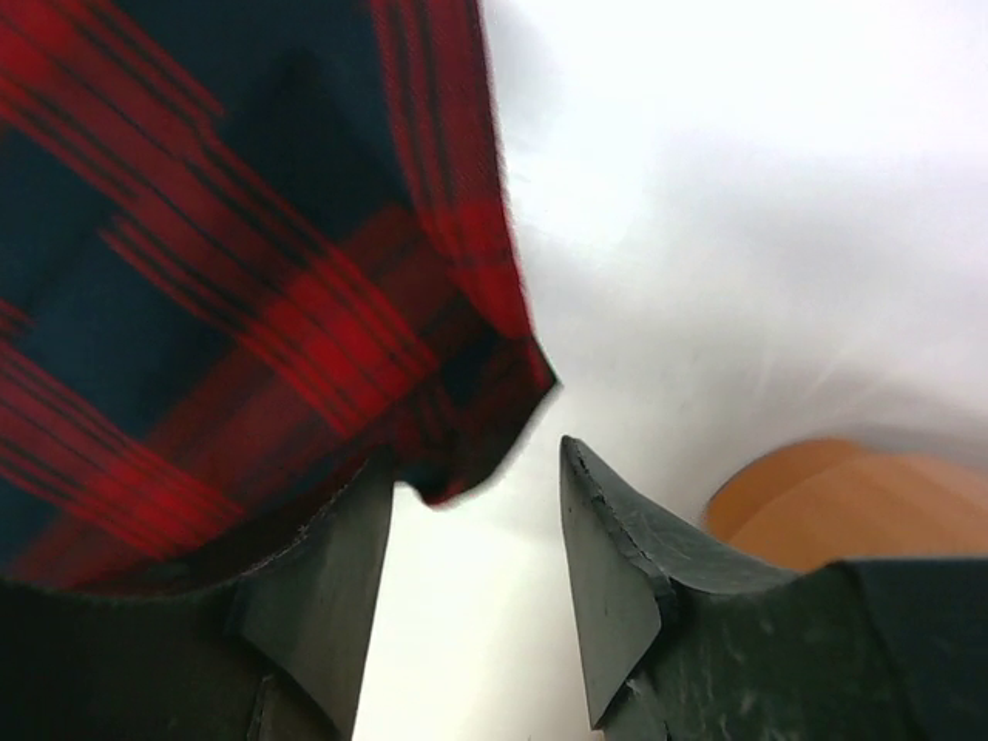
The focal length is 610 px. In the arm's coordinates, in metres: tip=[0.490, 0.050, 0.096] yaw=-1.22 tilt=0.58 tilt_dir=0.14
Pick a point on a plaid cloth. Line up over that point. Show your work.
Plaid cloth: pixel (258, 277)
Going straight down, the gripper lands at: (460, 385)
Offset right in the image ≈ -0.056 m
Offset up in the image ≈ 0.038 m
Image right, in the arm's axes = (cos(yaw), sin(yaw)) = (cos(-1.22), sin(-1.22)) = (0.344, -0.939)
Image up, in the arm's axes = (-sin(yaw), cos(yaw)) = (0.939, 0.344)
Move = offset right * image right + offset up * image up = -0.056 * (0.344, -0.939) + 0.038 * (0.939, 0.344) = (0.016, 0.066) m
Target = tip + move = (0.490, 0.050) + (0.016, 0.066) = (0.506, 0.116) m
Distance to move = sqrt(0.016^2 + 0.066^2) = 0.068 m
Already lined up (within 0.02 m)? 0.068 >= 0.02, so no
